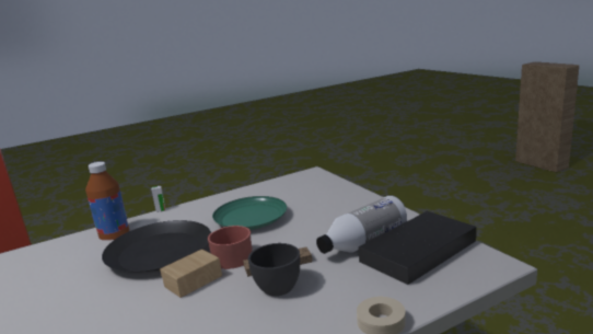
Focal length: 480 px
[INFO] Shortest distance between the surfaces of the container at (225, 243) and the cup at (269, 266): 2 inches
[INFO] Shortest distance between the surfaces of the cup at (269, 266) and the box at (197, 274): 3 inches
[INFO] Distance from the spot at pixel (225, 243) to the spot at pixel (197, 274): 5 inches
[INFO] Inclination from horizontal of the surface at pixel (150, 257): 0°
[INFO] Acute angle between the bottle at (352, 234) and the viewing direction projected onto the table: 55°
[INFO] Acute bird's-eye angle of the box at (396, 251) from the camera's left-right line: 39°
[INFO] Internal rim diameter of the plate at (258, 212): 6 inches
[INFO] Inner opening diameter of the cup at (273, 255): 3 inches
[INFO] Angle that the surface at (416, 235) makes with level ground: 0°
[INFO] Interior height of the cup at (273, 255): 2 inches
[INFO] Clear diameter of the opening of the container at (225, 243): 3 inches
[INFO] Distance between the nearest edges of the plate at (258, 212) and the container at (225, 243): 2 inches
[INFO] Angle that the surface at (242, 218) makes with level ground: 0°
